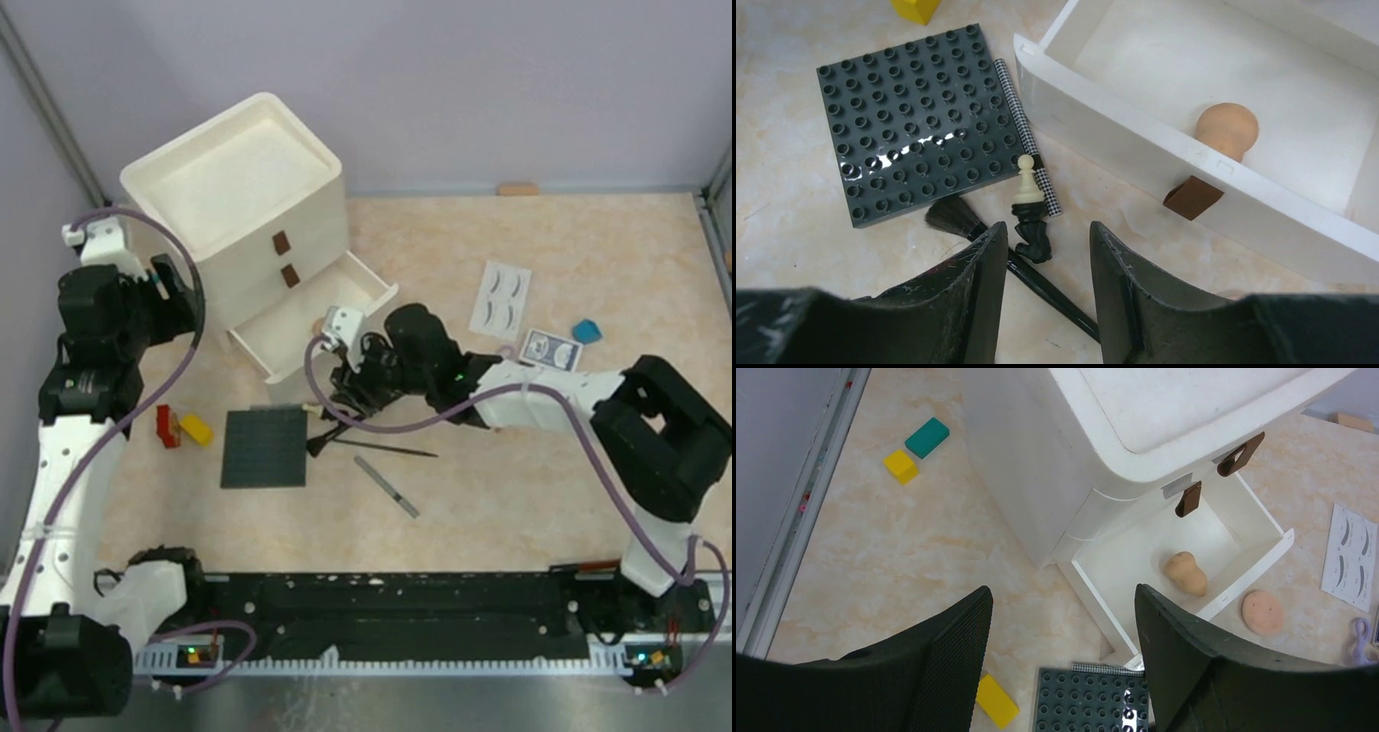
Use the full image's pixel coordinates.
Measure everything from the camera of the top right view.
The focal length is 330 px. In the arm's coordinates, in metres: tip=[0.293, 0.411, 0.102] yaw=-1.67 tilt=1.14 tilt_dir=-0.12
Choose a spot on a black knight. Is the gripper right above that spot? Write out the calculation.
Black knight: at (1033, 237)
Where the gripper would land: (1044, 244)
Offset right in the picture: about -0.008 m
Offset up in the picture: about 0.005 m
Picture right, in the arm's axes = (cos(yaw), sin(yaw)) = (cos(-1.67), sin(-1.67)) = (-0.099, -0.995)
Picture up, in the arm's axes = (-sin(yaw), cos(yaw)) = (0.995, -0.099)
Move = offset right * picture right + offset up * picture up = -0.008 * (-0.099, -0.995) + 0.005 * (0.995, -0.099) = (0.006, 0.007) m
Goal = tip + move = (0.293, 0.411) + (0.006, 0.007) = (0.299, 0.418) m
Distance to move = sqrt(0.006^2 + 0.007^2) = 0.009 m
Lined up (within 0.02 m)? 0.009 < 0.02, so yes
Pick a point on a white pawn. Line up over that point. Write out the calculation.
White pawn: at (1026, 178)
Where the gripper would land: (1044, 244)
Offset right in the picture: about -0.012 m
Offset up in the picture: about 0.043 m
Picture right, in the arm's axes = (cos(yaw), sin(yaw)) = (cos(-1.67), sin(-1.67)) = (-0.099, -0.995)
Picture up, in the arm's axes = (-sin(yaw), cos(yaw)) = (0.995, -0.099)
Move = offset right * picture right + offset up * picture up = -0.012 * (-0.099, -0.995) + 0.043 * (0.995, -0.099) = (0.044, 0.008) m
Goal = tip + move = (0.293, 0.411) + (0.044, 0.008) = (0.337, 0.419) m
Distance to move = sqrt(0.044^2 + 0.008^2) = 0.045 m
Lined up before moving (within 0.02 m)? 0.045 >= 0.02, so no
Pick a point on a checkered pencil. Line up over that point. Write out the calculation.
Checkered pencil: at (1028, 136)
Where the gripper would land: (1044, 244)
Offset right in the picture: about -0.013 m
Offset up in the picture: about 0.077 m
Picture right, in the arm's axes = (cos(yaw), sin(yaw)) = (cos(-1.67), sin(-1.67)) = (-0.099, -0.995)
Picture up, in the arm's axes = (-sin(yaw), cos(yaw)) = (0.995, -0.099)
Move = offset right * picture right + offset up * picture up = -0.013 * (-0.099, -0.995) + 0.077 * (0.995, -0.099) = (0.078, 0.005) m
Goal = tip + move = (0.293, 0.411) + (0.078, 0.005) = (0.371, 0.416) m
Distance to move = sqrt(0.078^2 + 0.005^2) = 0.078 m
Lined up before moving (within 0.02 m)? 0.078 >= 0.02, so no
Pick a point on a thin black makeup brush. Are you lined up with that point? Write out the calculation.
Thin black makeup brush: at (1043, 282)
Where the gripper would land: (1044, 244)
Offset right in the picture: about 0.000 m
Offset up in the picture: about -0.024 m
Picture right, in the arm's axes = (cos(yaw), sin(yaw)) = (cos(-1.67), sin(-1.67)) = (-0.099, -0.995)
Picture up, in the arm's axes = (-sin(yaw), cos(yaw)) = (0.995, -0.099)
Move = offset right * picture right + offset up * picture up = 0.000 * (-0.099, -0.995) + (-0.024) * (0.995, -0.099) = (-0.024, 0.002) m
Goal = tip + move = (0.293, 0.411) + (-0.024, 0.002) = (0.269, 0.413) m
Distance to move = sqrt((-0.024)^2 + 0.002^2) = 0.024 m
Lined up (within 0.02 m)? 0.024 >= 0.02, so no
